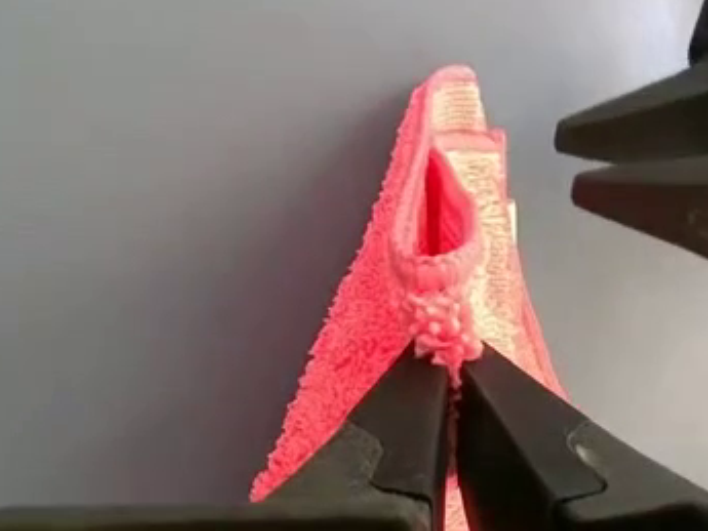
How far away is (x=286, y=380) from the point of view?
6.28 inches

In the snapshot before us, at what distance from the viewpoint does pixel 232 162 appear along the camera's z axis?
153mm

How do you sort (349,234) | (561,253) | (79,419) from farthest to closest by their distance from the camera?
(561,253) → (349,234) → (79,419)

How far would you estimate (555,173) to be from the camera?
0.819 feet

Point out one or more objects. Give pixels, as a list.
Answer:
- towel (431, 187)

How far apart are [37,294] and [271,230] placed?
54mm

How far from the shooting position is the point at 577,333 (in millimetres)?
257

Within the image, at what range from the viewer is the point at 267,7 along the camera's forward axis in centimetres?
16.1

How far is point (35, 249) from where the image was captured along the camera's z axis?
0.124m

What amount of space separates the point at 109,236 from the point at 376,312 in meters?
0.055

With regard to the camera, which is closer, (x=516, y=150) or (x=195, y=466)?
(x=195, y=466)

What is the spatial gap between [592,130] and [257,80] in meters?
0.104

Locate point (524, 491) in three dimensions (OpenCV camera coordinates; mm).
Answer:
(17, 22, 65)

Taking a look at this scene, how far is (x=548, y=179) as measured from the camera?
24.6 centimetres

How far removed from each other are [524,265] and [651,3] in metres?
0.183

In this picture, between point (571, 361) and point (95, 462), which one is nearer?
point (95, 462)

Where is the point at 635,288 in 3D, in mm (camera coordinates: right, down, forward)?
(127, 10, 295)

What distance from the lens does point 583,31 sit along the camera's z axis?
0.270 metres
